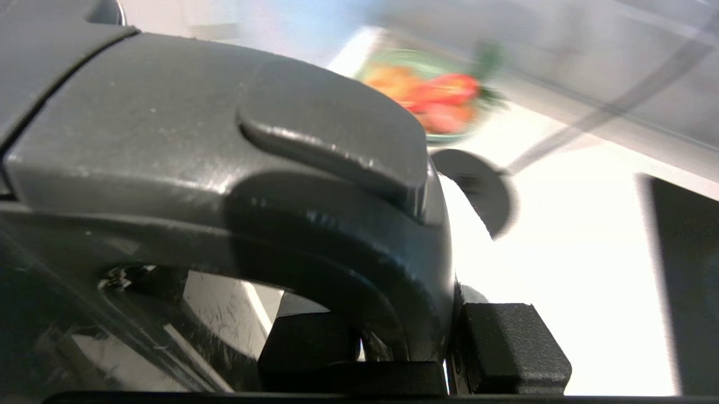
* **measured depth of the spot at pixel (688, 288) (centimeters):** 46
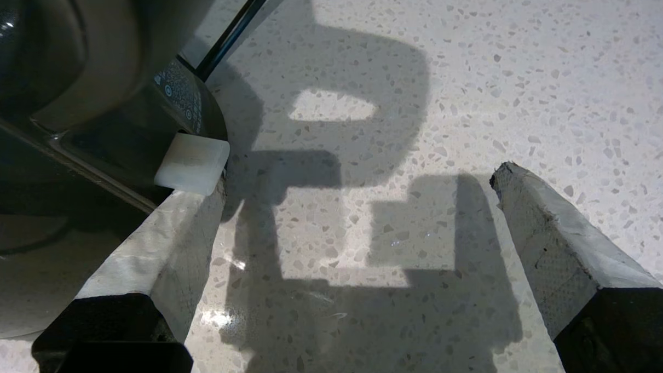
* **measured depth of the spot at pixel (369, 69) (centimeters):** 19
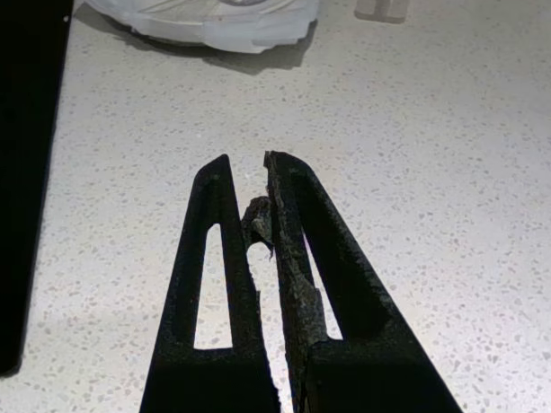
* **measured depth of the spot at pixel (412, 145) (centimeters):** 42
